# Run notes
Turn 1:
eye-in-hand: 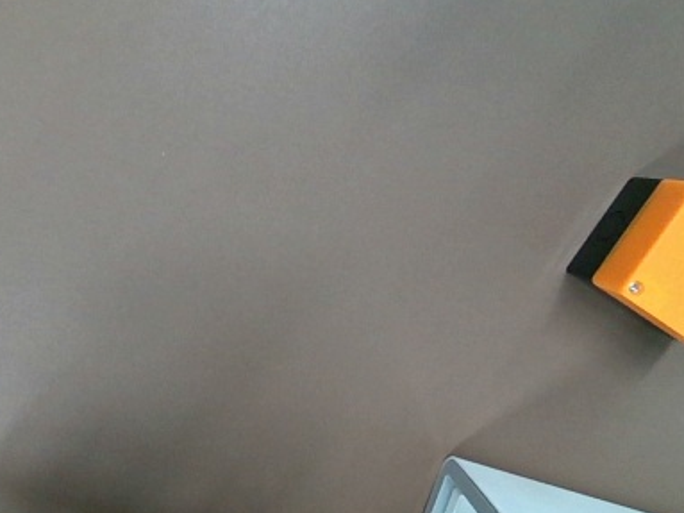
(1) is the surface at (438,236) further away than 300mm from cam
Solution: yes
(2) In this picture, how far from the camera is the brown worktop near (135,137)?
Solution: Roughly 389mm.
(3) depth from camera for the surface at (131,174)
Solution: Depth: 392mm.
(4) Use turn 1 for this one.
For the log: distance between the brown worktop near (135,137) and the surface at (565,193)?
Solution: Around 260mm, point to point.
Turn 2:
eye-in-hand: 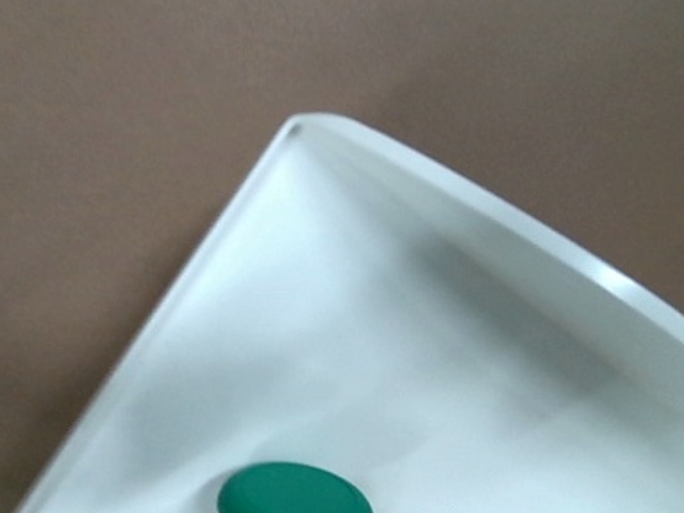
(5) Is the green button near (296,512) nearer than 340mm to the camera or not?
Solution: yes
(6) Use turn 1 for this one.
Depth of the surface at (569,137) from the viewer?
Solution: The surface at (569,137) sits about 432mm away.
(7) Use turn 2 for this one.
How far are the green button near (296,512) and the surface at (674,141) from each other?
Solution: Just about 228mm.
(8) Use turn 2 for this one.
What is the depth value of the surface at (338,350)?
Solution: Looks like 186mm.
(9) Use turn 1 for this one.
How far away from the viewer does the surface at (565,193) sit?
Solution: Close to 438mm.
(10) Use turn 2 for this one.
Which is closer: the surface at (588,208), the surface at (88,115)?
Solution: The surface at (88,115) is nearer the lens.
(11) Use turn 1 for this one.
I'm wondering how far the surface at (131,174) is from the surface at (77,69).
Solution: Close to 65mm.
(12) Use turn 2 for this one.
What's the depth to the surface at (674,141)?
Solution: 299mm from the camera.
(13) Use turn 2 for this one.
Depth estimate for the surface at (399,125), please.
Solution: I'd say 267mm.
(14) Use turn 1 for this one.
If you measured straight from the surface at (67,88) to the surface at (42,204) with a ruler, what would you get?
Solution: ~68mm
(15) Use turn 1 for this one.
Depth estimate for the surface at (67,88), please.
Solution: I'd say 378mm.
